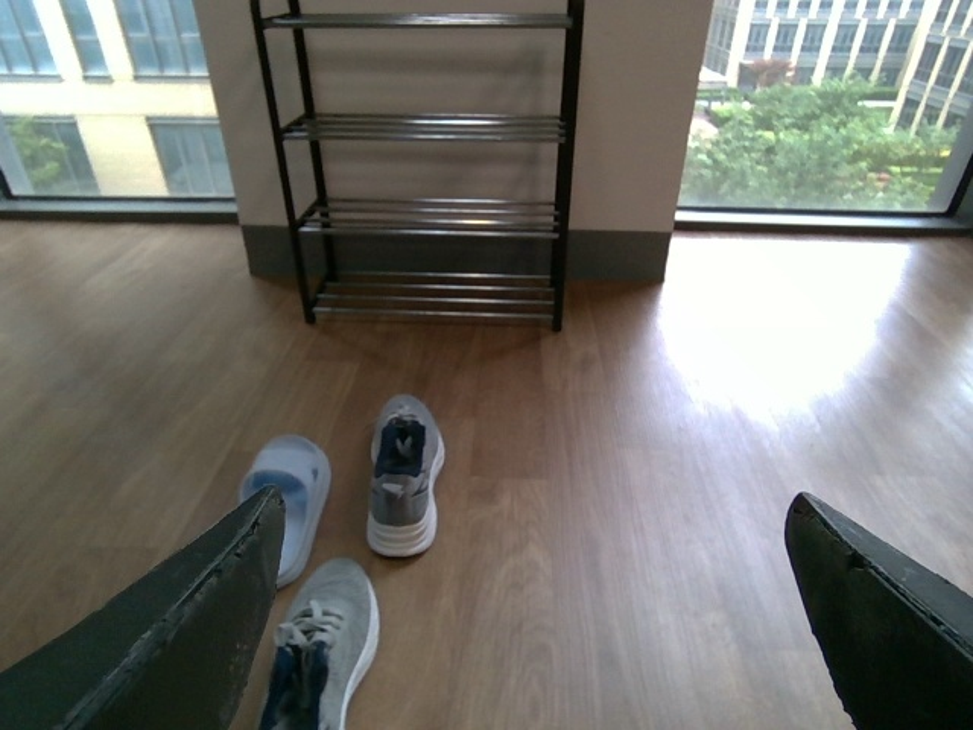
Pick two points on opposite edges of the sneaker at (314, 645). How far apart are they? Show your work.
Physical size: about 9.1 cm
Endpoints: (276, 639), (373, 656)
Size in pixels = sqrt((373 - 276)^2 + (656 - 639)^2) = 98 px
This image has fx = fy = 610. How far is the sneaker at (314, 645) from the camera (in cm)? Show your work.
Distance = focal length * physical size / size in pixels = 610 * 9.1 / 98 = 56.6 cm
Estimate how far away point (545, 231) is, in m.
1.221
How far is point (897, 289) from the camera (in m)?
1.351
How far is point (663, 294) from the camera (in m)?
1.332
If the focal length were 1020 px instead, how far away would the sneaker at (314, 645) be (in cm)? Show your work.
Distance = focal length * physical size / size in pixels = 1020 * 9.1 / 98 = 94.7 cm
